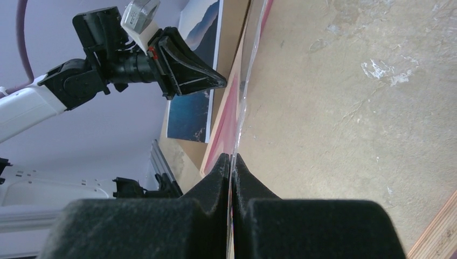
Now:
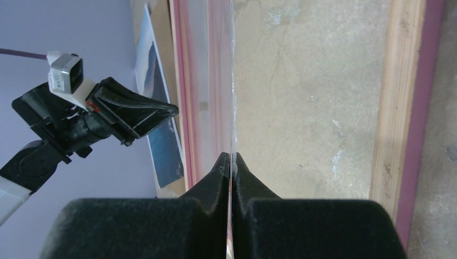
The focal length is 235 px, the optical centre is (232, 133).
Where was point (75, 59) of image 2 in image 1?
[154, 1]
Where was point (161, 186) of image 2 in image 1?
[169, 137]
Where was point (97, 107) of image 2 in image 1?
[157, 55]
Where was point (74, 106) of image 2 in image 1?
[128, 41]
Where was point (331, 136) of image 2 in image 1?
[381, 197]
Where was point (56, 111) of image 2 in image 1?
[111, 41]
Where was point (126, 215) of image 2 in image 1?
on the gripper
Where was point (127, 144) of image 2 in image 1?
[168, 98]
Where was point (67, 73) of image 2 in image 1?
[146, 14]
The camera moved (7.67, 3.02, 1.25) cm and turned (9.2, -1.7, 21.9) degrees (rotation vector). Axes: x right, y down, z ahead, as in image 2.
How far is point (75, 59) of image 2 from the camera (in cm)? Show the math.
In image 1: (154, 1)
Lens distortion: small
Without the rotation = (154, 1) rotated by (-9.2, 1.7, -21.9) degrees = (133, 81)
Disparity in x = 133 − 75 = 58 px
Pixels from centre = 133 − 232 = -99 px
Depth = (focal length × move right − pixels from centre × move ahead) ÷ disparity = (235 × 7.67 − (-99) × 1.25) ÷ 58 = (1802.45 − (-123.75)) ÷ 58 = 1926.2 ÷ 58 = 33.2 cm
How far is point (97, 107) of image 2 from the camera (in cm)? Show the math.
In image 1: (157, 55)
Lens distortion: small
Without the rotation = (157, 55) rotated by (-9.2, 1.7, -21.9) degrees = (151, 125)
Disparity in x = 151 − 97 = 54 px
Pixels from centre = 151 − 232 = -81 px
Depth = (focal length × move right − pixels from centre × move ahead) ÷ disparity = (235 × 7.67 − (-81) × 1.25) ÷ 54 = (1802.45 − (-101.25)) ÷ 54 = 1903.7 ÷ 54 = 35.3 cm
